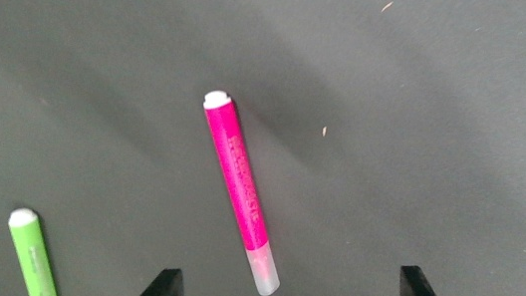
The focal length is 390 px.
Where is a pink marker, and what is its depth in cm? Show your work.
Position in the image: (241, 191)
Edges: (229, 196), (256, 188)
Apparent size = sqrt((256 - 229)**2 + (196 - 188)**2) = 28 px
True size ~ 1.6 cm
Depth = focal length * true size / apparent size = 390 * 1.6 / 28 = 22.3 cm
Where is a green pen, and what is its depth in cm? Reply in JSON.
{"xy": [36, 278], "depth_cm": 27.2}
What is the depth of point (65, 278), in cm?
28.4
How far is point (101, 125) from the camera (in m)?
0.232
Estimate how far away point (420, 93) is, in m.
0.201
